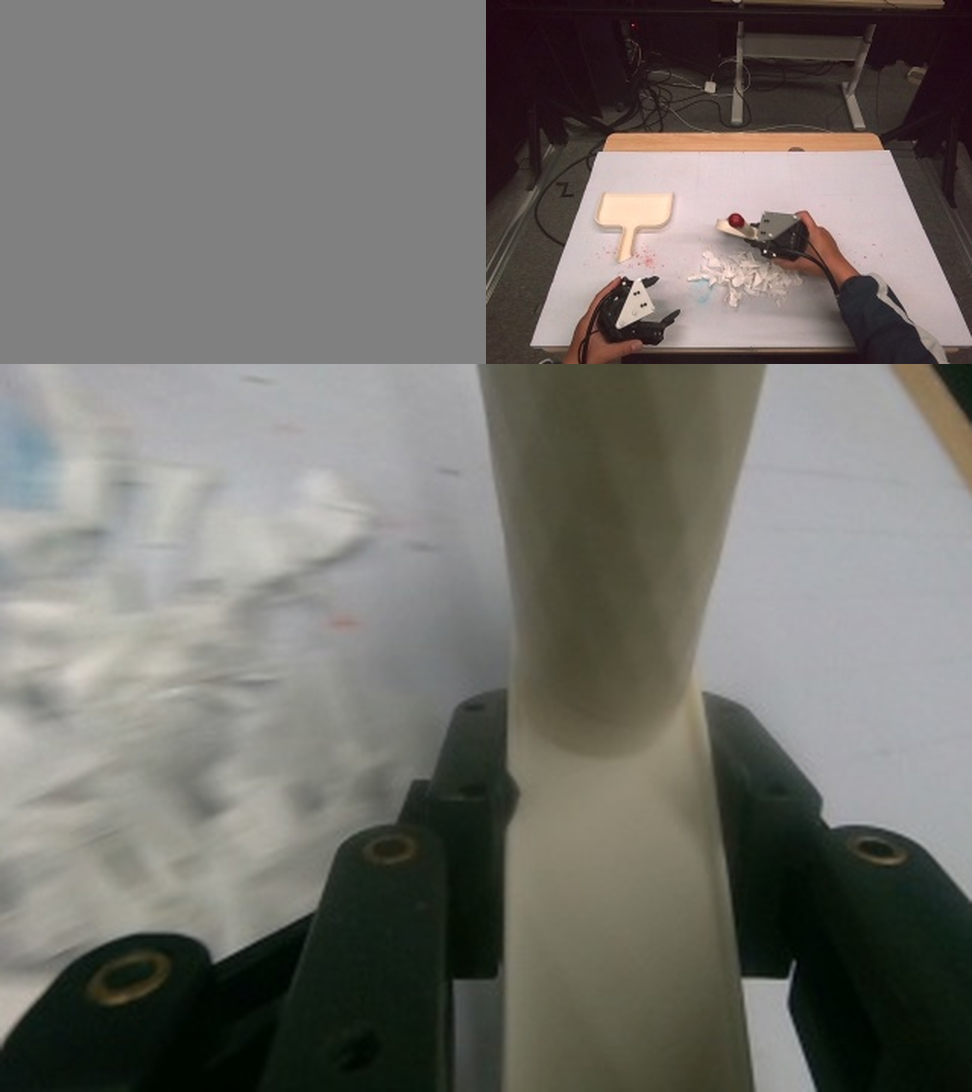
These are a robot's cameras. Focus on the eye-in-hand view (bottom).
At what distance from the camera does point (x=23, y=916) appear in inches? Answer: Approximately 4.5in
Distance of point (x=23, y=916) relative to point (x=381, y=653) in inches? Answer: Approximately 3.3in
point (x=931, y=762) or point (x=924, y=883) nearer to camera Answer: Point (x=924, y=883)
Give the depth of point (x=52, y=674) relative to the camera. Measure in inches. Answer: Approximately 5.2in
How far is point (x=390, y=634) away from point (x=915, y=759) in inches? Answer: Approximately 6.9in
